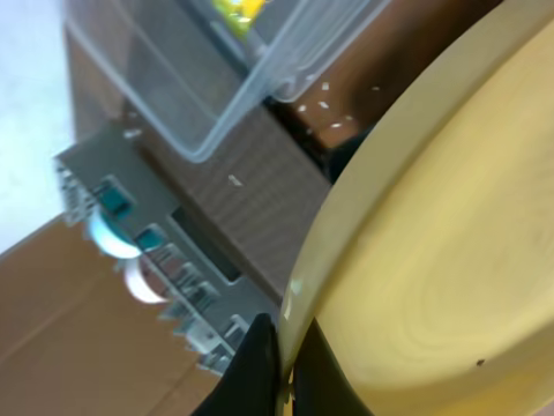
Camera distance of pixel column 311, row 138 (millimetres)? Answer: 310
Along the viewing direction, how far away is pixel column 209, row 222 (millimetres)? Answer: 566
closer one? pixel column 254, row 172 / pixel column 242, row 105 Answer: pixel column 242, row 105
